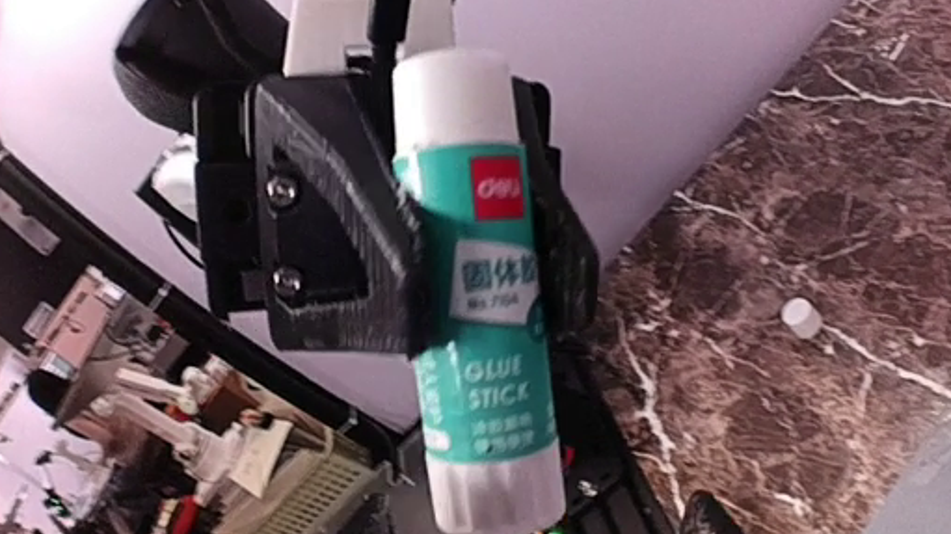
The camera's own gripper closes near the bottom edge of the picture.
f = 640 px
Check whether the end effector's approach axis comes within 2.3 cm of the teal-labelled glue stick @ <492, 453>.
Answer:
yes
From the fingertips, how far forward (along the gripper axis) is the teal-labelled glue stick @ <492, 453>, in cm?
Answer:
0.8
